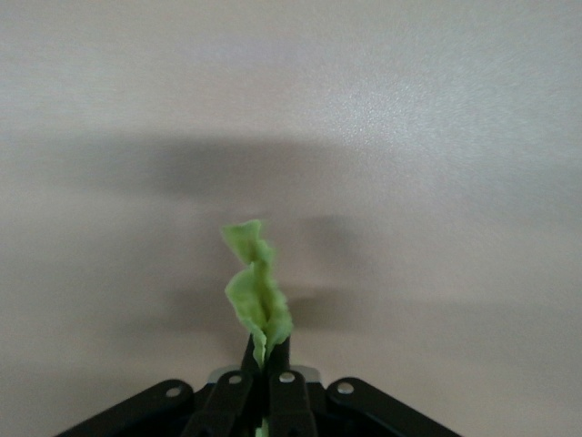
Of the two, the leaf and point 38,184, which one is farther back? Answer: Point 38,184 is farther.
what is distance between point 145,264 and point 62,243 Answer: Roughly 4.9 centimeters.
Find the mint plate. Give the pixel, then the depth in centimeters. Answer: I can't see the mint plate here.
